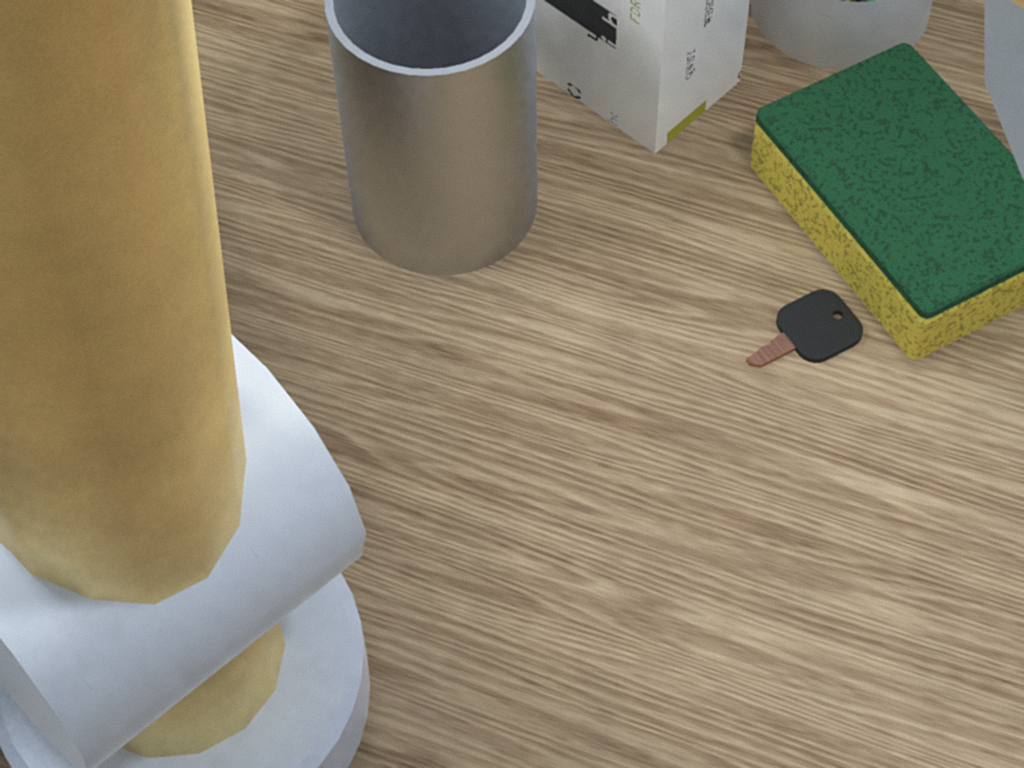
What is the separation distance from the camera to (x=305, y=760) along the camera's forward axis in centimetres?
60.6

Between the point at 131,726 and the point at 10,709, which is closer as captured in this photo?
the point at 131,726

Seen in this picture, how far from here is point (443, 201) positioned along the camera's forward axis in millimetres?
713

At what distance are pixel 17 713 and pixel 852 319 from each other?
33.4 cm

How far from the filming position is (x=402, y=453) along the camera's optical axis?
70.7 centimetres

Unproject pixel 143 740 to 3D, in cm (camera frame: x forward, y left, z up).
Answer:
(59.5, 11.3, -10.9)

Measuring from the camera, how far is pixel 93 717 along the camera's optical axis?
1.696 ft

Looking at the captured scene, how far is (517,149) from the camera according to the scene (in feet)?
2.333

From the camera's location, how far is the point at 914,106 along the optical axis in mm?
750

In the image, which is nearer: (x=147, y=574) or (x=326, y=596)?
(x=147, y=574)

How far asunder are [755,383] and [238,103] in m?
0.247

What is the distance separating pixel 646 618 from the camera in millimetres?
669

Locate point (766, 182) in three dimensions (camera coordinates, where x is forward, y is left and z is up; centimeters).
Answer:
(76.9, -10.1, 8.0)

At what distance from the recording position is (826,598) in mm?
672

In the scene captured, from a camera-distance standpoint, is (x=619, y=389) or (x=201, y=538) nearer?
(x=201, y=538)

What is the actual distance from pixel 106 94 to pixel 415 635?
0.365 meters

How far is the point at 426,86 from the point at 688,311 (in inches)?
5.71
